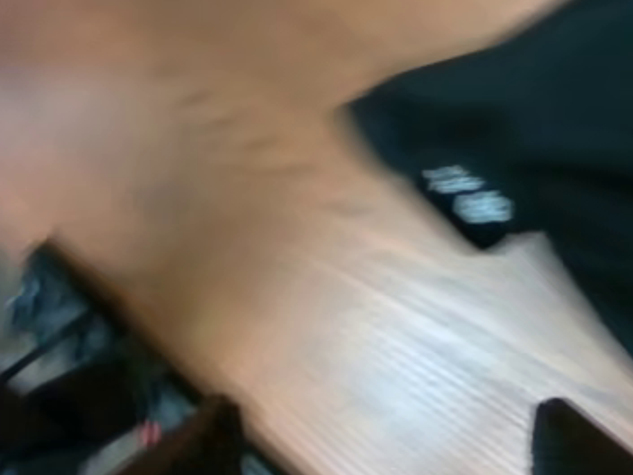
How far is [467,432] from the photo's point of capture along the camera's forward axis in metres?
0.358

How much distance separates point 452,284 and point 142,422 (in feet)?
0.920

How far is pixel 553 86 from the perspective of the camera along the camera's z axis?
0.263 metres

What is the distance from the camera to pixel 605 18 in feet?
0.803

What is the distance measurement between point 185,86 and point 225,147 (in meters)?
0.053

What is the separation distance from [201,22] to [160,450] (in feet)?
1.226

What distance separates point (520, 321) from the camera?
32.3 centimetres

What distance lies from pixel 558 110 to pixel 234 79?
221 mm

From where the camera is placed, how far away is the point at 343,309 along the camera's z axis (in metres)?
0.389

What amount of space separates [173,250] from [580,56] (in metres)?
0.328

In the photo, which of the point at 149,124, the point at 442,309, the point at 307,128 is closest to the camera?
the point at 442,309

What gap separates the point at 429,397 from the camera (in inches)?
14.46

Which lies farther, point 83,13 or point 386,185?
point 83,13

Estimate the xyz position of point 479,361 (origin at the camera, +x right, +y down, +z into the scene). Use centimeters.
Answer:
(9.8, 7.4, 34.2)

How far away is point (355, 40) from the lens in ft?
1.116

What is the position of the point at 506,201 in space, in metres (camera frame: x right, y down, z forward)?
(0.098, -0.018, 0.289)

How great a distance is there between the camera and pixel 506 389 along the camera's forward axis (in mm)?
337

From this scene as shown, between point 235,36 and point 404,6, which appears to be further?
point 235,36

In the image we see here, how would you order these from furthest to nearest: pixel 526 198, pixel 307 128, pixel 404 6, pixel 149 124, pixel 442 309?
pixel 149 124
pixel 307 128
pixel 442 309
pixel 404 6
pixel 526 198

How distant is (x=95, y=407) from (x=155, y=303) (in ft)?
0.297

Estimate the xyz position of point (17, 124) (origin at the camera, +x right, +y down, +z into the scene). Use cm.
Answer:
(-26.1, -10.0, 54.1)

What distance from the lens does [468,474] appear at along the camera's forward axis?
0.364 meters
